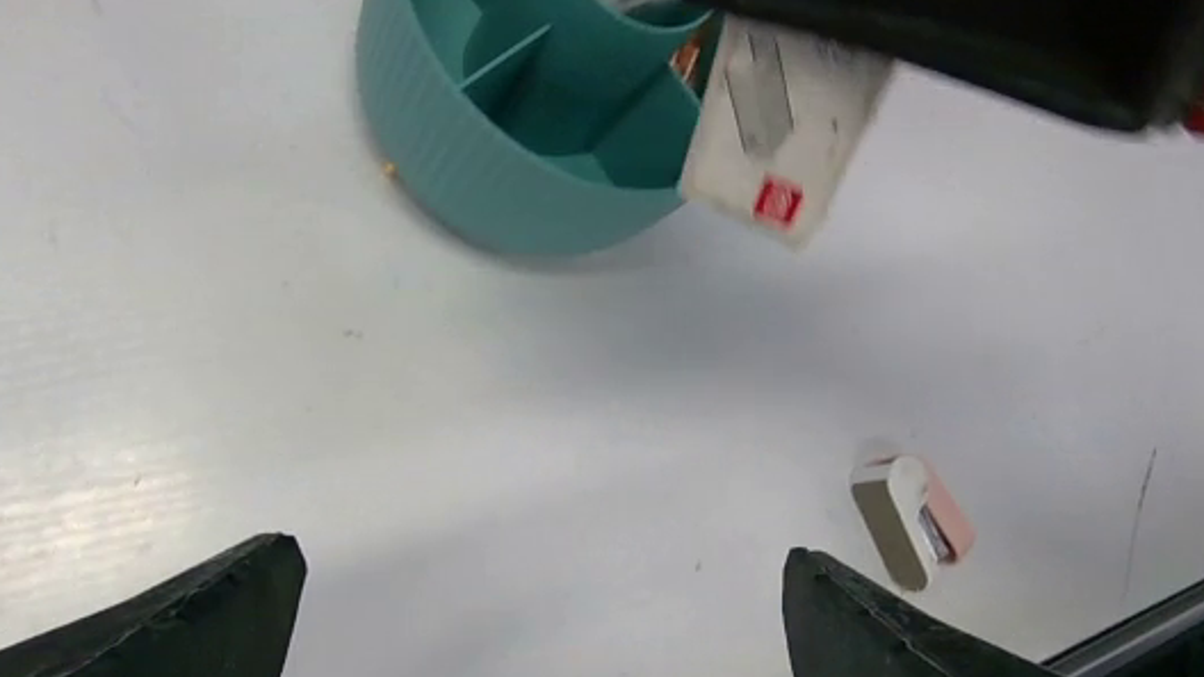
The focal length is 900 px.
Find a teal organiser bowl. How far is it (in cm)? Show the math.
Position in the image: (530, 110)
Edge pixels: (357, 71), (687, 88)
Apparent size = sqrt((687 - 357)^2 + (88 - 71)^2) = 330 px
True size: about 11.8 cm
Depth = focal length * true size / apparent size = 900 * 11.8 / 330 = 32.2 cm
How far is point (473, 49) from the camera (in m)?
0.335
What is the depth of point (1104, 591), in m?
0.506
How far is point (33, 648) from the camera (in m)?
0.095
